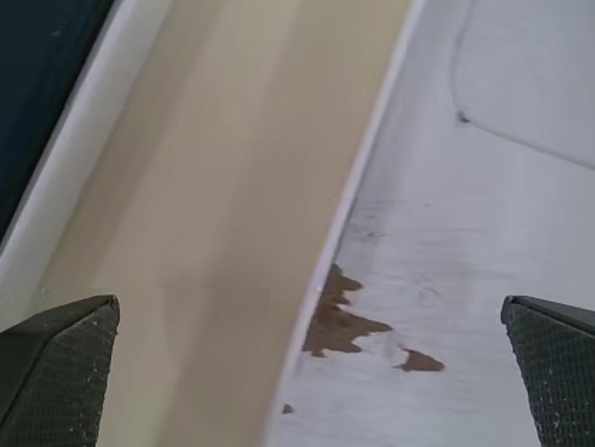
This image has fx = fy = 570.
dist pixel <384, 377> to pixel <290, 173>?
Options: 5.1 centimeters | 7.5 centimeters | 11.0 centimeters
5.1 centimeters
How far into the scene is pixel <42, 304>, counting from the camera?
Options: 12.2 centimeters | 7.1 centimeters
12.2 centimeters
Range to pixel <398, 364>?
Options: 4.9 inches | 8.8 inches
4.9 inches
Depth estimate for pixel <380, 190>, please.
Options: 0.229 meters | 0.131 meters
0.131 meters
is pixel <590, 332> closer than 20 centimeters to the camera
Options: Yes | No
Yes
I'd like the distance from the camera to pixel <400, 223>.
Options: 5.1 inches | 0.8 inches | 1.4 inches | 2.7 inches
5.1 inches
